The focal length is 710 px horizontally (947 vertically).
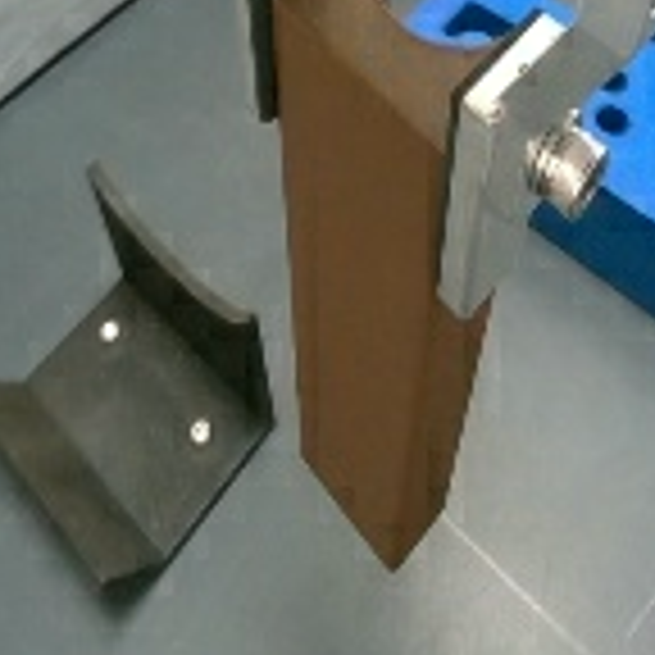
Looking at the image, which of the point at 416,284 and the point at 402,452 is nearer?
the point at 416,284

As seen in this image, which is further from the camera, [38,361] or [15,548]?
[38,361]

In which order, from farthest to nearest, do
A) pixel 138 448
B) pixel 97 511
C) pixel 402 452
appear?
pixel 138 448 > pixel 97 511 > pixel 402 452

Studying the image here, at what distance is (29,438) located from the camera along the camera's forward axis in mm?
355

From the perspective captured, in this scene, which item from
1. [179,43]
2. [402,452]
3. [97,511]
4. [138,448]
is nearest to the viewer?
[402,452]

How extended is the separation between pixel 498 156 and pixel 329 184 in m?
0.05

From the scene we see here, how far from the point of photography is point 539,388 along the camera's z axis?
378 mm

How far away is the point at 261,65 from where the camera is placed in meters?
0.15

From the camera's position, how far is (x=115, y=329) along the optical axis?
0.40 meters

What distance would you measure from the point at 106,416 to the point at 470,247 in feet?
0.98

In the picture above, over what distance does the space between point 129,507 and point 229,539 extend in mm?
52

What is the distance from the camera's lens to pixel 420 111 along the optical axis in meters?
0.12

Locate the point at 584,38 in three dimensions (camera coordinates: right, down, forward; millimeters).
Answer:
(40, -33, 108)

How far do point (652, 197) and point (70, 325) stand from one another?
32.8 cm

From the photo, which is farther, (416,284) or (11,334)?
(11,334)

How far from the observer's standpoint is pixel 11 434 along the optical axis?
350mm

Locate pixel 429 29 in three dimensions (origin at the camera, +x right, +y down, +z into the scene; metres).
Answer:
(0.064, -0.139, 0.436)

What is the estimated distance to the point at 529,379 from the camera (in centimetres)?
38.1

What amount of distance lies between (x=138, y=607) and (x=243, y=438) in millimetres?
79

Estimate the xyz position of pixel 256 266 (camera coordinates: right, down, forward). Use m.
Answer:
(-0.042, -0.028, 0.427)

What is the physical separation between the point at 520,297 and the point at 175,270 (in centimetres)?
19.3

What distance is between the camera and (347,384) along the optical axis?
189mm

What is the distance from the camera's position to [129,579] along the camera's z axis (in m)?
0.35
